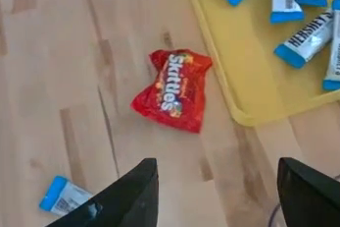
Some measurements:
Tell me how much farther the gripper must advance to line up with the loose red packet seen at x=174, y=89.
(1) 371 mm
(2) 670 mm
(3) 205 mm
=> (3)
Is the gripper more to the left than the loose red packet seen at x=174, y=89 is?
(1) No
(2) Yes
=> (1)
